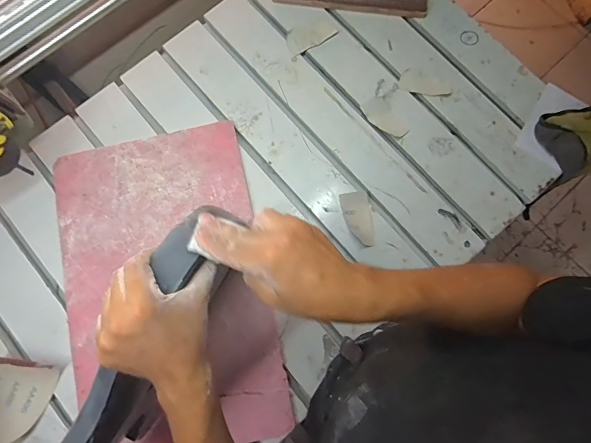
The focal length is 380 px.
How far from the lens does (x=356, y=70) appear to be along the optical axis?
0.730 metres

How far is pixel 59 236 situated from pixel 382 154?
594 millimetres

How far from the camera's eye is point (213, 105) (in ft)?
2.382

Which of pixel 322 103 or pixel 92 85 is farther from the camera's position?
pixel 92 85

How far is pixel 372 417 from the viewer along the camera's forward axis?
0.374 meters

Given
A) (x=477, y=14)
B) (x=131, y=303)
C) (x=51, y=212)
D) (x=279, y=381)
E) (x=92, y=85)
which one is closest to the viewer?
(x=131, y=303)

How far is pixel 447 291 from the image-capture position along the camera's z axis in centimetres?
36.6

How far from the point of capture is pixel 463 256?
2.149ft

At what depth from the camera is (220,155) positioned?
691mm

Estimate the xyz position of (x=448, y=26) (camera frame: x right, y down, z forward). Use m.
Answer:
(0.299, -0.381, 0.740)

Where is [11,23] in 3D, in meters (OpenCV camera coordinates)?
(-0.391, -0.273, 0.530)

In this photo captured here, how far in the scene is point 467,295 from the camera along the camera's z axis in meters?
0.368

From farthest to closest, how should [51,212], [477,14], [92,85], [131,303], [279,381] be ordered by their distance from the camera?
1. [477,14]
2. [92,85]
3. [51,212]
4. [279,381]
5. [131,303]

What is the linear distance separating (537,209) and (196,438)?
1.502m

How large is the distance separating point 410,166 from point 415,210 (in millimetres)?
82

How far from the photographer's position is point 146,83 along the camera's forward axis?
2.427ft

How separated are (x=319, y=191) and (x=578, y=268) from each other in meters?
1.260

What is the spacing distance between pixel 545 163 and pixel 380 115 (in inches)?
12.26

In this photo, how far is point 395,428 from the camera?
0.336m

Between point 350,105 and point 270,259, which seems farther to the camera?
point 350,105

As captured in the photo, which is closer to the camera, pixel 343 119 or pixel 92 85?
pixel 343 119

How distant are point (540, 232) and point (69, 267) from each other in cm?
152.1

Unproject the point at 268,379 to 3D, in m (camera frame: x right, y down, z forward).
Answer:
(-0.044, 0.256, 0.620)
